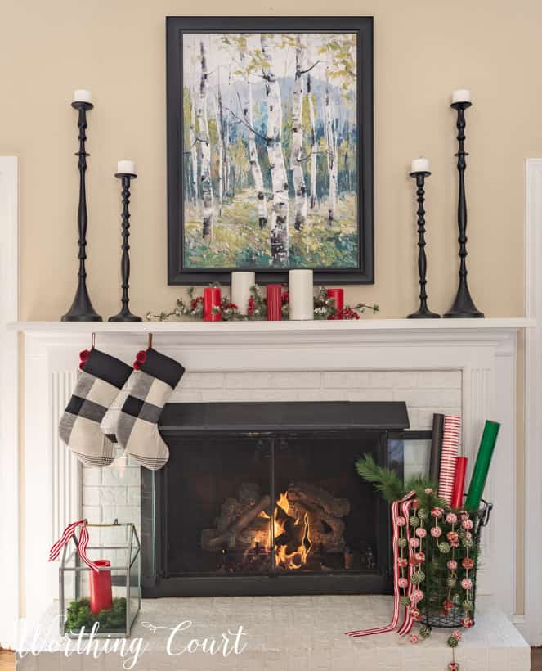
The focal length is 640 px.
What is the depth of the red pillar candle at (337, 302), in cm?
242.6
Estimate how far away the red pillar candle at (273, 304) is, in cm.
240.6
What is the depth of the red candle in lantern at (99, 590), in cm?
215.8
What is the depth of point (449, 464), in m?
2.352
